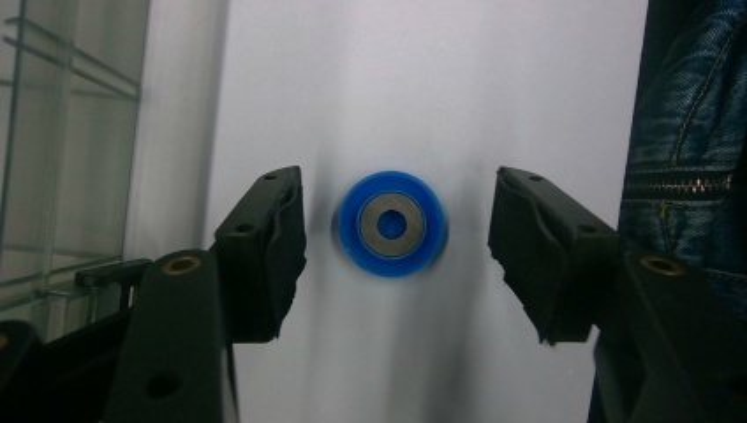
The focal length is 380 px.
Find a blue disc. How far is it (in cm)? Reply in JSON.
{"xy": [390, 217], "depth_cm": 11.1}
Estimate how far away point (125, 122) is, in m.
0.109
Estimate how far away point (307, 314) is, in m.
0.115
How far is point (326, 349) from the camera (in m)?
0.115
